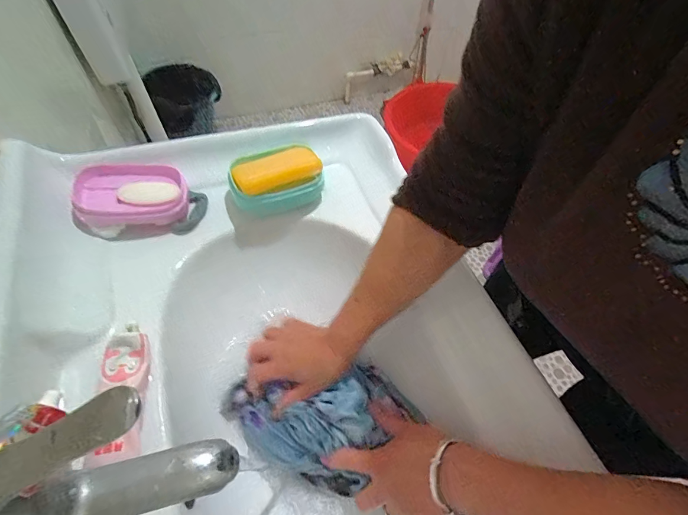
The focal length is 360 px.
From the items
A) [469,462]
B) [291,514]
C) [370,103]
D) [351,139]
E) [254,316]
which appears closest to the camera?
[469,462]

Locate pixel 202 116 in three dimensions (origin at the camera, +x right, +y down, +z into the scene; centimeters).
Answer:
(-57.5, -57.5, 145.9)

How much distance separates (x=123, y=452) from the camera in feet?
1.006

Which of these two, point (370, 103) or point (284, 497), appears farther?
point (370, 103)

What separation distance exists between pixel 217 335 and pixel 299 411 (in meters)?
0.143

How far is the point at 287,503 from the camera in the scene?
0.404 meters

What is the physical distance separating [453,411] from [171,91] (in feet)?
4.751

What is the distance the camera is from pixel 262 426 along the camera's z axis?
421 mm

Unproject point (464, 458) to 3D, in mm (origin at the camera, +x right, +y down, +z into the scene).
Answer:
(106, 176, 314)

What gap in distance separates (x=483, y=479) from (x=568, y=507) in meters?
0.060

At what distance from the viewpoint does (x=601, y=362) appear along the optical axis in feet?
0.965

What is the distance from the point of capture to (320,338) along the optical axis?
1.400 feet

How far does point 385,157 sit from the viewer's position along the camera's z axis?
0.541 meters

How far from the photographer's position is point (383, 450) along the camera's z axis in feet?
1.217

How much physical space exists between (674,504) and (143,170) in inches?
23.07

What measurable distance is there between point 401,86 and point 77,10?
128.7 cm

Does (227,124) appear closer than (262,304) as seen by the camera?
No

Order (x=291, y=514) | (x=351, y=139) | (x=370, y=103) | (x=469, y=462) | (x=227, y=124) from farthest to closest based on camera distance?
(x=370, y=103) > (x=227, y=124) > (x=351, y=139) > (x=291, y=514) > (x=469, y=462)

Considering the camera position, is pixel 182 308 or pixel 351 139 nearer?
pixel 182 308

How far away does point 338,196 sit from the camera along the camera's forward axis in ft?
1.718

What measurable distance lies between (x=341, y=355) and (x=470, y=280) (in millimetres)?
218

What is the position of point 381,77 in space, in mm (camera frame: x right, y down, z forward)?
(181, -866, 1728)

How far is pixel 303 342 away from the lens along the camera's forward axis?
0.433 meters
